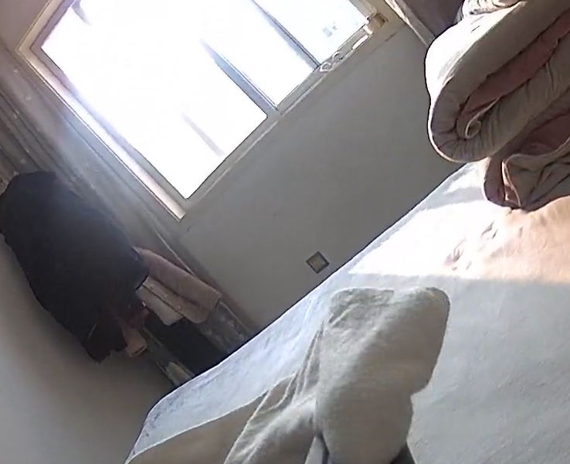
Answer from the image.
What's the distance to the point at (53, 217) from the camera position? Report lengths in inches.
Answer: 104.9 inches from the camera.
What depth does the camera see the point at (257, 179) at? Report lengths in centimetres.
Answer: Close to 273.4 centimetres.
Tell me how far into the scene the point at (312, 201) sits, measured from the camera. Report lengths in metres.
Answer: Estimated at 2.688 metres.
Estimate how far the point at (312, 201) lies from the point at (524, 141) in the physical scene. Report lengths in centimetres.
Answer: ~179.6 centimetres
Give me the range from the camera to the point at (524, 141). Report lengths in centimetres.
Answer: Roughly 91.3 centimetres from the viewpoint.
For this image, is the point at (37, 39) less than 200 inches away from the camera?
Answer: yes
